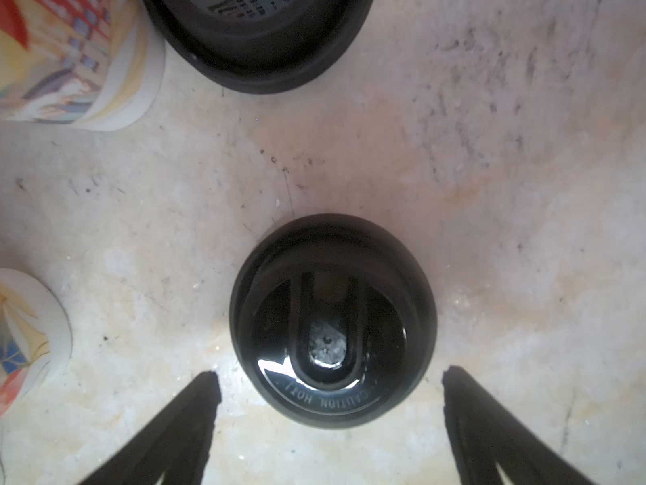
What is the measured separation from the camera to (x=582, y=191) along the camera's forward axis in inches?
4.13

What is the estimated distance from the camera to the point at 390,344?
0.326ft

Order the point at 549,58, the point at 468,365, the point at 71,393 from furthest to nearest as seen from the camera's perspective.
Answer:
the point at 71,393
the point at 468,365
the point at 549,58

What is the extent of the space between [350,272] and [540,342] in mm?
94

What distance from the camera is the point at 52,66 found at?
0.07 m

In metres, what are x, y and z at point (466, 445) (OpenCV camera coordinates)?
(0.044, 0.058, 0.083)

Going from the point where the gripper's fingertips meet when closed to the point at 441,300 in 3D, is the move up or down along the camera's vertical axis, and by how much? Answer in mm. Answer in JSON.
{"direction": "up", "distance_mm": 26}

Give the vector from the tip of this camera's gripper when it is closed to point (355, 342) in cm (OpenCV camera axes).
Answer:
(1.0, -1.5, 0.5)

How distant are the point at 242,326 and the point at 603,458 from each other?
176 millimetres

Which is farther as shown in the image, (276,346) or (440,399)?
(440,399)

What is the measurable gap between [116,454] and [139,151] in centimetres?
10.5

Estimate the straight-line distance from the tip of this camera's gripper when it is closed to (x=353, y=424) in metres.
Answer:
0.02

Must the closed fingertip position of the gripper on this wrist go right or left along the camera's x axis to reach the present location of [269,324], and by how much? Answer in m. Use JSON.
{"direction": "left", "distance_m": 0.023}

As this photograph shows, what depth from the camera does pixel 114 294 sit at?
0.14 metres

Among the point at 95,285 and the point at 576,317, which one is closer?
the point at 576,317

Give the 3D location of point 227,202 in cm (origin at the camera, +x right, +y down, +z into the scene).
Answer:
(-4.2, -1.6, 12.0)

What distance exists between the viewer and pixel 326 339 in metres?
0.11

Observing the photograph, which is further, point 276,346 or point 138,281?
point 138,281

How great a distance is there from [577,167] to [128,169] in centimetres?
18.6

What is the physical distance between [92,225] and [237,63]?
97 millimetres

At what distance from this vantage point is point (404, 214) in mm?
113

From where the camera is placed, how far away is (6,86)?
2.74 inches

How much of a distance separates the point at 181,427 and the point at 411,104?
12.5 cm

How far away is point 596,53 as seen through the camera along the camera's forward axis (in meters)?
0.10

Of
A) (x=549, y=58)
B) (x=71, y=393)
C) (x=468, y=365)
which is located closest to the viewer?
(x=549, y=58)

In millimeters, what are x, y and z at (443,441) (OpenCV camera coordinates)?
(59, 90, 132)

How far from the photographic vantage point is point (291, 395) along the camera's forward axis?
0.11 meters
